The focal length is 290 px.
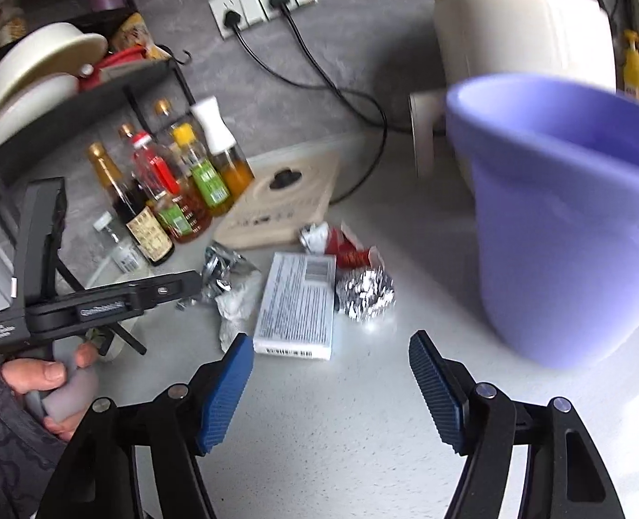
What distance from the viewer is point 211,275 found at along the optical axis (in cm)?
31.0

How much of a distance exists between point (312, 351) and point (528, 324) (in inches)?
6.28

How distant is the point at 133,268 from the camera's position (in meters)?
0.45

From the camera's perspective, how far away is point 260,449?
18.1cm

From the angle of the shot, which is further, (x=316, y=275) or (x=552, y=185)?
(x=316, y=275)

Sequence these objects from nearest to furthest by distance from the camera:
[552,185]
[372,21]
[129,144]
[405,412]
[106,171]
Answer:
[552,185]
[405,412]
[372,21]
[106,171]
[129,144]

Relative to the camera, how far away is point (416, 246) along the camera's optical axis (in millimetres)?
289

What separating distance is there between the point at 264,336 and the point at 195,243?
1.047ft

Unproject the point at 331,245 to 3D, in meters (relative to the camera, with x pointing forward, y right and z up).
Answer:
(0.306, 0.012, 0.015)

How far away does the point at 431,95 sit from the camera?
0.891ft

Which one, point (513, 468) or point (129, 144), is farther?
point (129, 144)

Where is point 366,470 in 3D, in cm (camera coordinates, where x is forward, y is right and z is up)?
(14.9, 3.0, -14.0)

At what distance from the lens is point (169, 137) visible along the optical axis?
16.57 inches

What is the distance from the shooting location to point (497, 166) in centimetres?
9.0

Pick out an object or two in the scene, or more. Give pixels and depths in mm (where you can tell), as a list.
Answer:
- white box (300, 305): 240 mm
- purple bin (575, 231)

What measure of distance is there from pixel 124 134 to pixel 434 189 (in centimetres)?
56.1

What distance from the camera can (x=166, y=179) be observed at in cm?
40.8

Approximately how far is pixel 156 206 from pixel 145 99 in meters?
0.27
